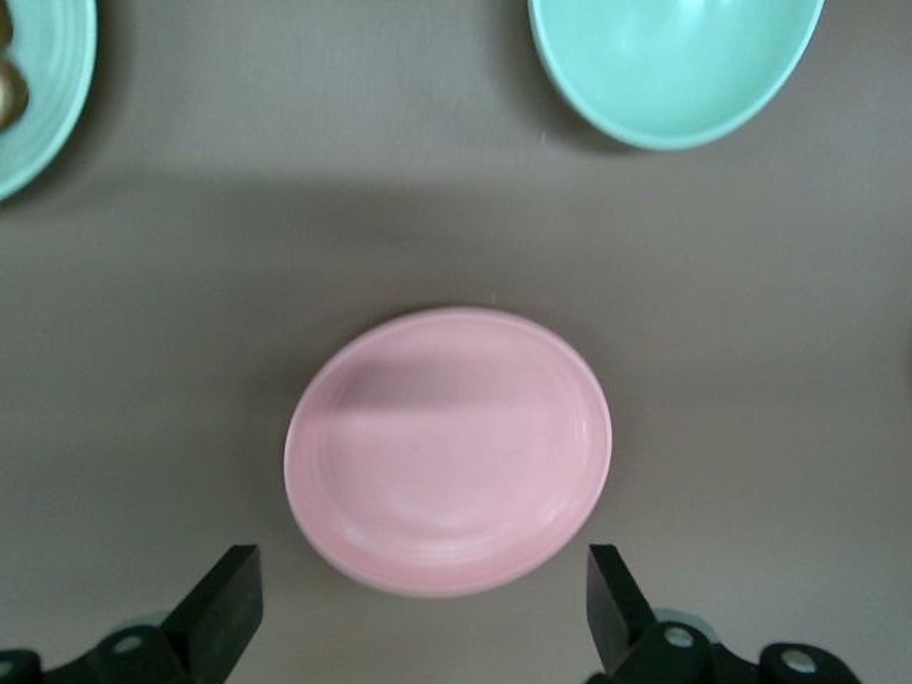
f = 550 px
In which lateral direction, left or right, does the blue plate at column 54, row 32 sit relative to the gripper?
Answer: Left
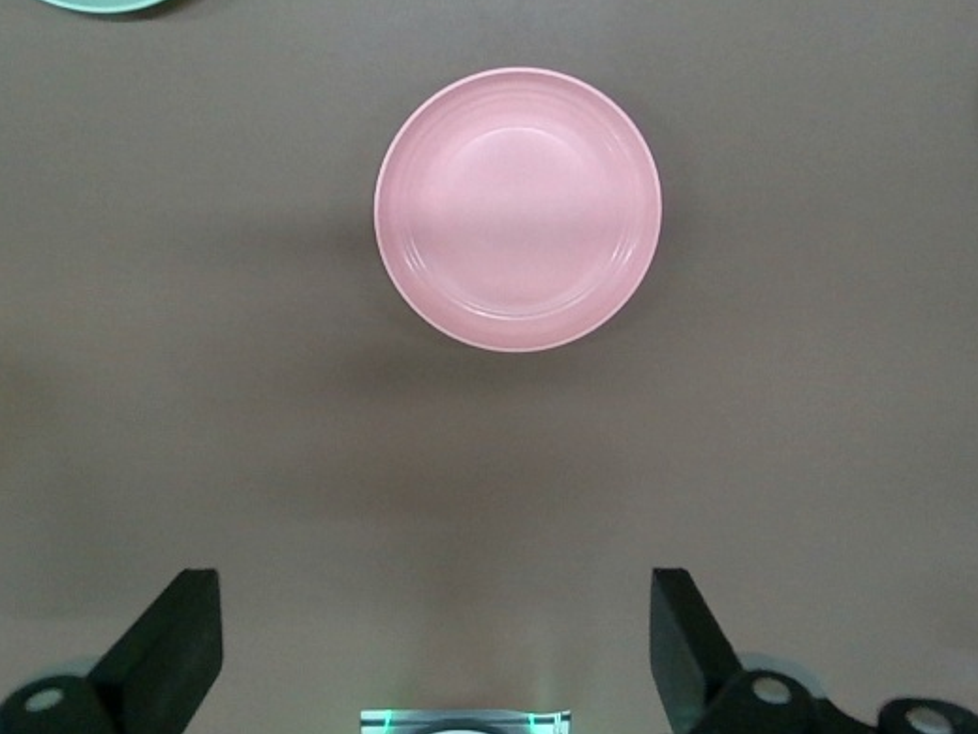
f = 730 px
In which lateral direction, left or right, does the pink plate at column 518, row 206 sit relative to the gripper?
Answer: Right
